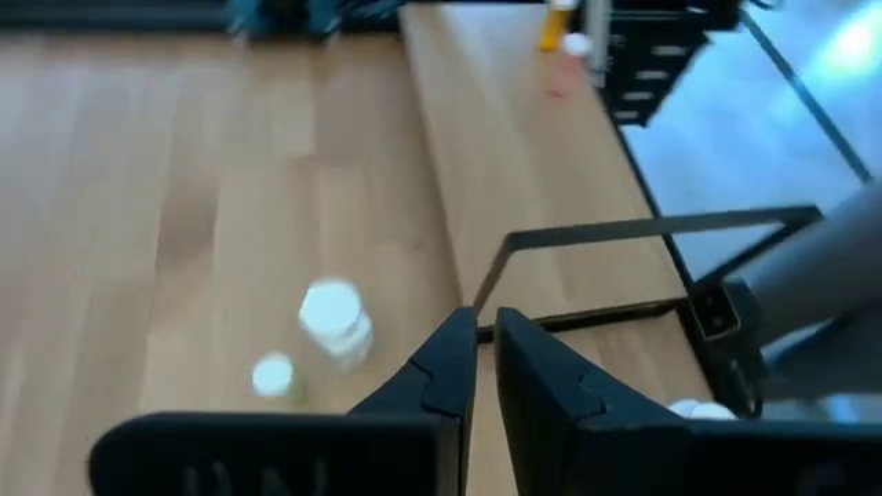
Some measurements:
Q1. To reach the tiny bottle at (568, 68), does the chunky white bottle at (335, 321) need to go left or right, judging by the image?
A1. right

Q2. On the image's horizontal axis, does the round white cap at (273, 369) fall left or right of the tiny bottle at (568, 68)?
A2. left

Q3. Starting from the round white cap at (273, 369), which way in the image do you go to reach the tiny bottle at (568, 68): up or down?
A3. up

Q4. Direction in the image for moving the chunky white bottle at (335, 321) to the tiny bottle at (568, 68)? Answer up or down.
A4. up

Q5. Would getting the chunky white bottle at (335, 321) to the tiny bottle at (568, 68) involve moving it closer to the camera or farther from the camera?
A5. farther

